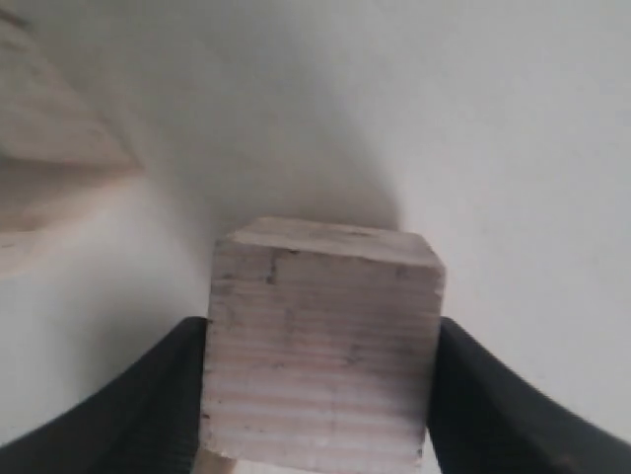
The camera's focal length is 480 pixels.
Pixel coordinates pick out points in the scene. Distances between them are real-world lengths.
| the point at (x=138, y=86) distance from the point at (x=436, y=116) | 9.8 cm |
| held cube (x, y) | (x=324, y=347) |
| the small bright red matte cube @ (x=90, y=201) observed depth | no small bright red matte cube in this image |
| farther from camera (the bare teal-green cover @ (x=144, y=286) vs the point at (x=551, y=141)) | no bare teal-green cover in view |
